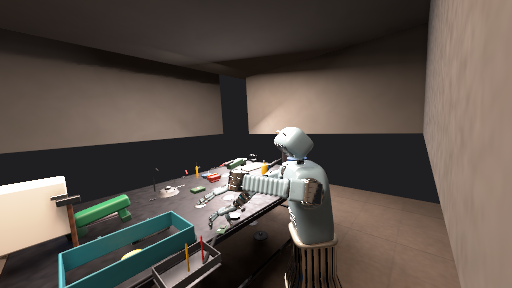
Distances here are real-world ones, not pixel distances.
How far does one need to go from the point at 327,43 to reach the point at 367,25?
56.1cm

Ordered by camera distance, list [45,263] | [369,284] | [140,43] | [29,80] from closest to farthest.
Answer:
[45,263] < [369,284] < [140,43] < [29,80]

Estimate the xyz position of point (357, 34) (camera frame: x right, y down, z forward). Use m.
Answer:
(1.398, -1.508, 2.469)

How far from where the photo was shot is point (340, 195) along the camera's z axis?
11.654 feet

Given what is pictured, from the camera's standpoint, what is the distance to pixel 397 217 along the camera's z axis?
266.7 cm

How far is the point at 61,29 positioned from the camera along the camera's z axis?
2.00m

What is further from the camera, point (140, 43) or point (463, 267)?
point (140, 43)

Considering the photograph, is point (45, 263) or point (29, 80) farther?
point (29, 80)

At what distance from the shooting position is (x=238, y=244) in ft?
7.36

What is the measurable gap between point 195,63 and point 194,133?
205.7cm

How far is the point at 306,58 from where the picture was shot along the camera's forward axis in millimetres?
3298

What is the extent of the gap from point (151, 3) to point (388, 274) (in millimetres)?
3377

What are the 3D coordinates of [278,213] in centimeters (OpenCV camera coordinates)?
(37.2, 115.0, 296.6)

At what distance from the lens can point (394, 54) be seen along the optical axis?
2.50 metres

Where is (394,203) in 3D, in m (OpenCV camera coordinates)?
(2.400, 1.031, 3.107)

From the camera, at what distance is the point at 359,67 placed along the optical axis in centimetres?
279.7

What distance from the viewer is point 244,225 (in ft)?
4.18

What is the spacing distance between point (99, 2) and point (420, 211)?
476.0 centimetres

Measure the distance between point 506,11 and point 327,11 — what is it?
89.68 inches

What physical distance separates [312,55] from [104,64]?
3.90 m

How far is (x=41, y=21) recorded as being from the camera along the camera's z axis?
1.84 metres

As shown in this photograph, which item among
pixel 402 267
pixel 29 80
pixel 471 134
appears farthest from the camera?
pixel 29 80
